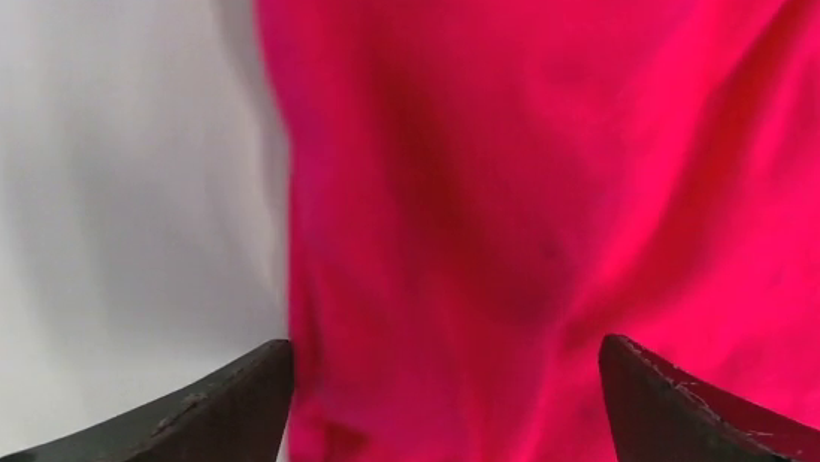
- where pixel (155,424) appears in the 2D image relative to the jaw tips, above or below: below
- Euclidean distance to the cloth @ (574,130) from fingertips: 2.5in
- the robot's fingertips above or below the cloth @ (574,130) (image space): below
